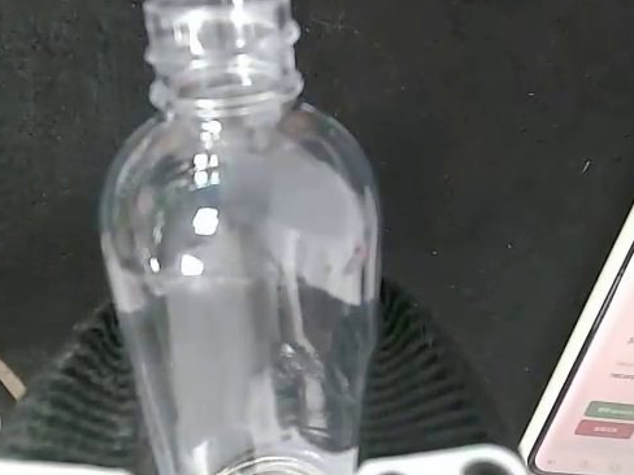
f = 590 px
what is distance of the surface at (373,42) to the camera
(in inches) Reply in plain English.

In this image, the depth of the surface at (373,42) is roughly 6.5 in.

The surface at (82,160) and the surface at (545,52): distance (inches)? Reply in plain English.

From the surface at (82,160) to the surface at (545,52) it is 5.5 in.

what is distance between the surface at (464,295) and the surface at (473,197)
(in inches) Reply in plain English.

The Euclidean distance from the surface at (464,295) to the surface at (473,197) measures 1.5 in.

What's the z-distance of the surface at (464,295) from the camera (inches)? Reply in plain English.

In this image, the depth of the surface at (464,295) is roughly 8.3 in.

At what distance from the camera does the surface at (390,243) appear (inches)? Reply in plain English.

The distance between the camera and the surface at (390,243) comes out to 7.8 in.

